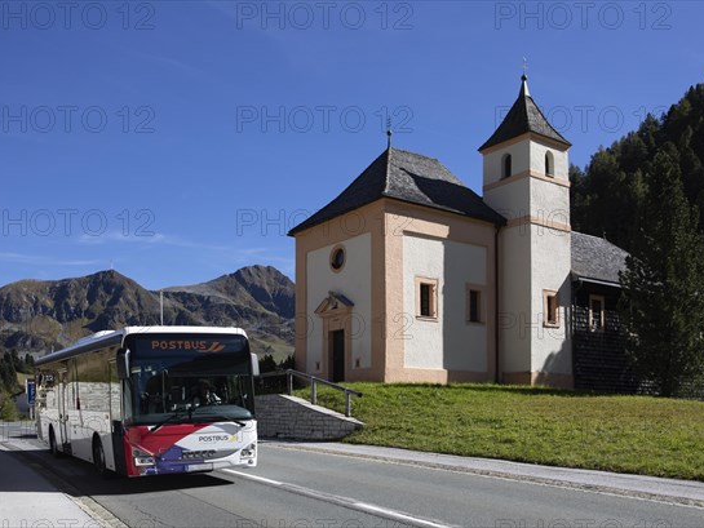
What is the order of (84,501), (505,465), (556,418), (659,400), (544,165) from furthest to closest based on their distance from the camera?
(544,165) > (659,400) > (556,418) > (505,465) > (84,501)

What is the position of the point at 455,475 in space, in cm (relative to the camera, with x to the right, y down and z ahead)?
(180, 369, 1412)

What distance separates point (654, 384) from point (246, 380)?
91.8 ft

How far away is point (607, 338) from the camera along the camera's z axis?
38.3m

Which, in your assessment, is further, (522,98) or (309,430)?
(522,98)

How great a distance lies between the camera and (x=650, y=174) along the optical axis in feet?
118

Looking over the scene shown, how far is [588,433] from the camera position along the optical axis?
18833mm

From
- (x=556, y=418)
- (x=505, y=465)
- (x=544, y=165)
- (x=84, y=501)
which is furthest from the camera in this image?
(x=544, y=165)

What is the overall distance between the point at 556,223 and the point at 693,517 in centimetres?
2703

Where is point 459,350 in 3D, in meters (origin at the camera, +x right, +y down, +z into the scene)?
(4.45, 3.59, 33.63)

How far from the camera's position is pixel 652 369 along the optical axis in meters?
34.1

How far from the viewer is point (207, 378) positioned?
1281cm

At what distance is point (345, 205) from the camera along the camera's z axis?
114 feet

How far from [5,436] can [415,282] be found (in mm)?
17040

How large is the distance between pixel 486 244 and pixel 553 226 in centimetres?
321

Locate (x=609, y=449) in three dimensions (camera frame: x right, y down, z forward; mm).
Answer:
(5225, 3781, 16415)

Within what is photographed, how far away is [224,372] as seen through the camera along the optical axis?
42.4 feet

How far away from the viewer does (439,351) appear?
3283cm

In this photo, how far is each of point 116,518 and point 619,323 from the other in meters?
32.7

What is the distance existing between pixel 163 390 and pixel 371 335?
19657 mm

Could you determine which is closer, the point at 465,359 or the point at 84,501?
the point at 84,501

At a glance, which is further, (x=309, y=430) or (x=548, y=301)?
(x=548, y=301)

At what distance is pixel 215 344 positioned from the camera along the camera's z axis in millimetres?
13078
